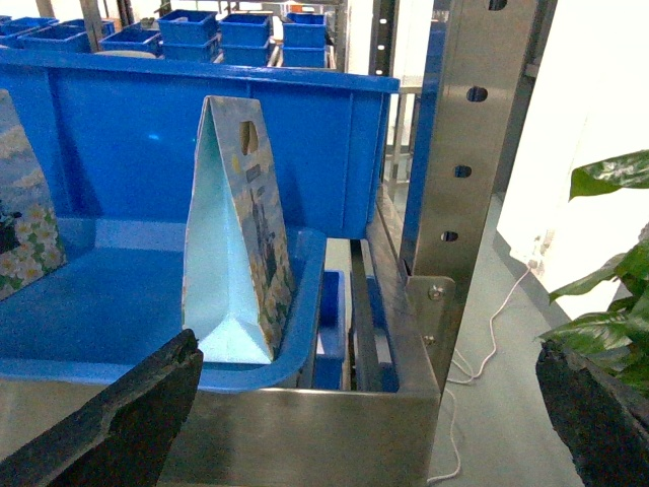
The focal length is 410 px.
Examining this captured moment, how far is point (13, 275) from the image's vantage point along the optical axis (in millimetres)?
337

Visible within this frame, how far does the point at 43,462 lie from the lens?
61 millimetres

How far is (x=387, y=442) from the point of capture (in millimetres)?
239

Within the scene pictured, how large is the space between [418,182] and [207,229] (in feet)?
0.54

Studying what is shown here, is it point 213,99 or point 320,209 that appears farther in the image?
point 320,209

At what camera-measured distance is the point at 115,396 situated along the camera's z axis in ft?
0.24

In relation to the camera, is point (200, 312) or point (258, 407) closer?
point (258, 407)

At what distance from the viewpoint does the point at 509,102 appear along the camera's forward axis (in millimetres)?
279

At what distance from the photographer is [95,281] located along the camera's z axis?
0.36 meters

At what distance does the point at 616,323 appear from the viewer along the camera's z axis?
1001 millimetres

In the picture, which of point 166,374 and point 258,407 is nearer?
point 166,374

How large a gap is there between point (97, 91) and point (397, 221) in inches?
13.31

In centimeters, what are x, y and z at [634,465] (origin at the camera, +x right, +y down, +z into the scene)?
(5.3, 3.8, 7.2)

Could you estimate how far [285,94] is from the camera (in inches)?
16.14

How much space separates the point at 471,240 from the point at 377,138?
0.17m

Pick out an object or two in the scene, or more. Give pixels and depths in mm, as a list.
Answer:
- steel upright post (455,163): 293 mm
- plant (631,272): 970 mm
- flower gift bag (238,232): 258 mm

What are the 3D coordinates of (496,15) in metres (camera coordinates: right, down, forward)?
(0.099, -0.143, 0.246)

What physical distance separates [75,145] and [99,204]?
6.6 centimetres
